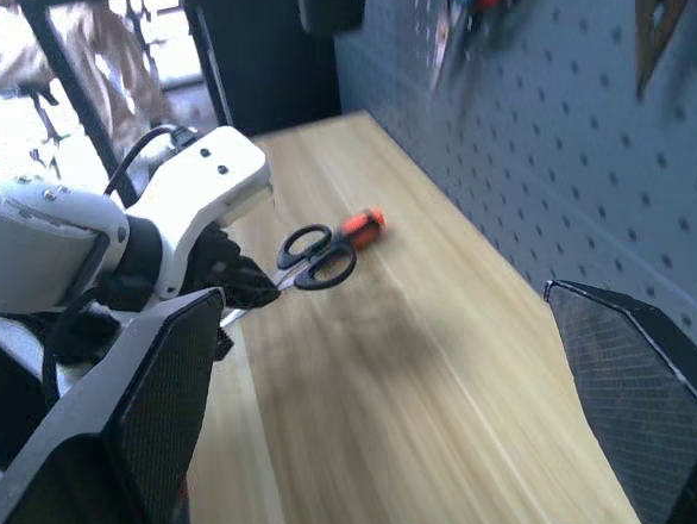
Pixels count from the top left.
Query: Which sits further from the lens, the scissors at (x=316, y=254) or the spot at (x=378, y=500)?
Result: The scissors at (x=316, y=254).
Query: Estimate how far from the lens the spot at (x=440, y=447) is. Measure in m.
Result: 0.294 m.
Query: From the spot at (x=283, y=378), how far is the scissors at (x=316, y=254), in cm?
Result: 11.5 cm.
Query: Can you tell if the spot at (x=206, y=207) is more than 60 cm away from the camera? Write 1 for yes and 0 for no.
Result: 0
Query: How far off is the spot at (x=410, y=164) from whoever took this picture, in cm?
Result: 53.8 cm.
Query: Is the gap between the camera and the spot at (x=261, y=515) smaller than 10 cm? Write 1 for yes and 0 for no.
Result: 0
